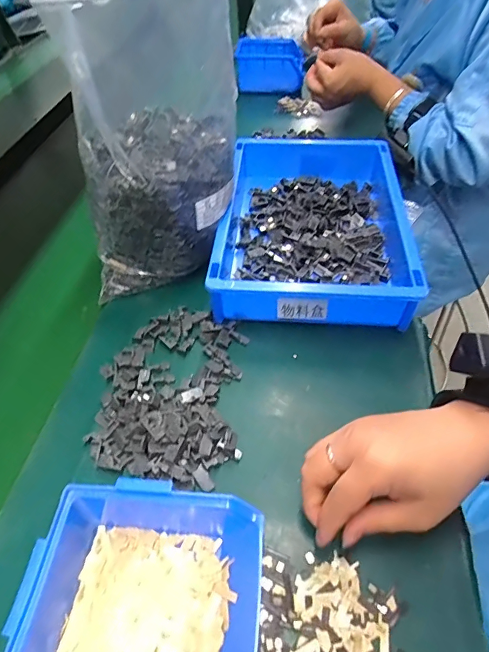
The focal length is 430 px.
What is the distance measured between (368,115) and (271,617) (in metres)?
0.757

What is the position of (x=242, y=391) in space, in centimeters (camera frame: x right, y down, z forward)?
(-0.2, 6.2, 41.3)

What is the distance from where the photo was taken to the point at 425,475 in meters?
0.267

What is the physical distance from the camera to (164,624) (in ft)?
0.926

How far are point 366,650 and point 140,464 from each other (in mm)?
205

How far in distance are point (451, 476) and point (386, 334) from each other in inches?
8.06

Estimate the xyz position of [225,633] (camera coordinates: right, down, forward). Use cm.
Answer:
(-1.2, 19.7, 27.6)

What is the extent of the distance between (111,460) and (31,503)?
0.235 feet

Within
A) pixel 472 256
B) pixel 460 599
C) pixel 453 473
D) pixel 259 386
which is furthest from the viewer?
pixel 472 256

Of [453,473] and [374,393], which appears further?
[374,393]

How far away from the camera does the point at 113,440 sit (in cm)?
37.3

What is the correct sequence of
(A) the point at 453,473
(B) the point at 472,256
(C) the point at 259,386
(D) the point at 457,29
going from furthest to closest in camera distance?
(B) the point at 472,256 > (D) the point at 457,29 > (C) the point at 259,386 > (A) the point at 453,473

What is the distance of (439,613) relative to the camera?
0.297 m

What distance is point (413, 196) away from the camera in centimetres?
69.9

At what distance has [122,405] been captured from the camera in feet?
1.277

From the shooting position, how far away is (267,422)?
0.392m

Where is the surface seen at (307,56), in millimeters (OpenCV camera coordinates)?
(147, -630, 1007)

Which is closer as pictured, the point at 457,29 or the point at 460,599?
the point at 460,599

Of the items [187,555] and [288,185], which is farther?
[288,185]

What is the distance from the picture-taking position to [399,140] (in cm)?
64.1

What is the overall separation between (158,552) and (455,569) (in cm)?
21.5

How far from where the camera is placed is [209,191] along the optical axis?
438 mm

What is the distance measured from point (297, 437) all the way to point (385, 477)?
12.5 cm
